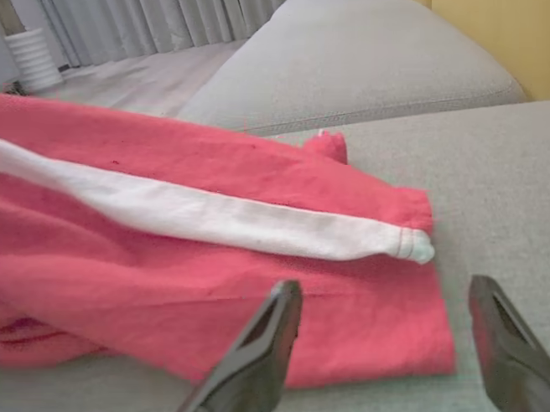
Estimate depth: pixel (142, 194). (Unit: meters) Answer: 0.218 m.
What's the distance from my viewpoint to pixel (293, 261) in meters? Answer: 0.192 m.
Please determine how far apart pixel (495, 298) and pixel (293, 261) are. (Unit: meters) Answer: 0.115 m.
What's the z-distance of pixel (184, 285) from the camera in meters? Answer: 0.183 m.
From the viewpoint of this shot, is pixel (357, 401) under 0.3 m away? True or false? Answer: True.
